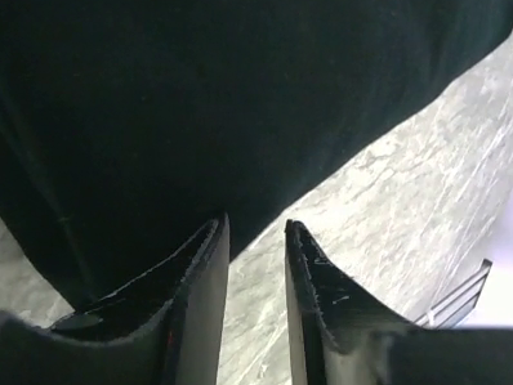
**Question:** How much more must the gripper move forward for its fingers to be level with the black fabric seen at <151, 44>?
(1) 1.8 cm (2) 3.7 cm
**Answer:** 2

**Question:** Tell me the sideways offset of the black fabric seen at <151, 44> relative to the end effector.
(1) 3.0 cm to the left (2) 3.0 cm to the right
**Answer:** 1

